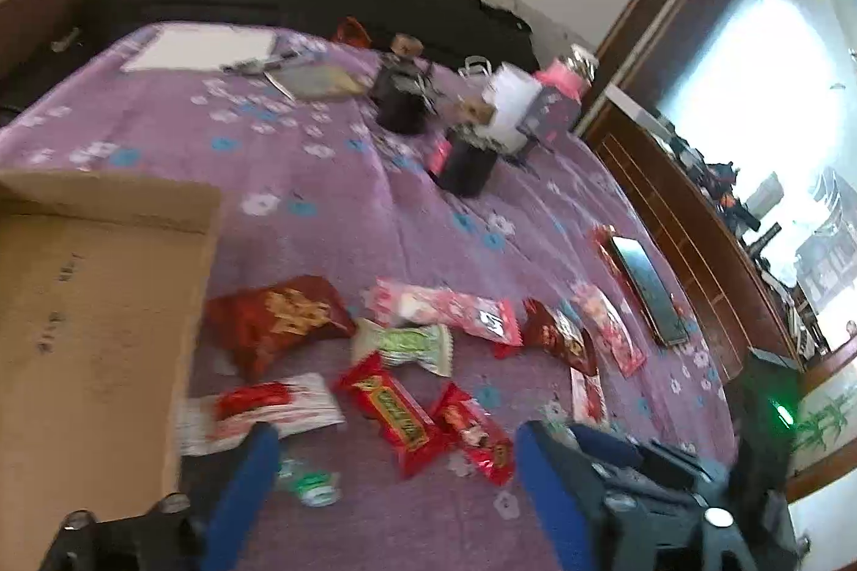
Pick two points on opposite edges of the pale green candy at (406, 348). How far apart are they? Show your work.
Physical size ≈ 5.9 cm
Edge pixels: (352, 345), (453, 352)
Apparent size = sqrt((453 - 352)^2 + (352 - 345)^2) = 101 px
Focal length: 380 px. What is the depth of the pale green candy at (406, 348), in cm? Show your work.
Distance from the camera = focal length * physical size / apparent size = 380 * 5.9 / 101 = 22.2 cm
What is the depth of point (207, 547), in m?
0.06
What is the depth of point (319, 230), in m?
0.25
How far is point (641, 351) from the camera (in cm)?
31.9
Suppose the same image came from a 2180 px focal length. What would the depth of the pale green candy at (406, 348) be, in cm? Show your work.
Distance from the camera = focal length * physical size / apparent size = 2180 * 5.9 / 101 = 127.3 cm
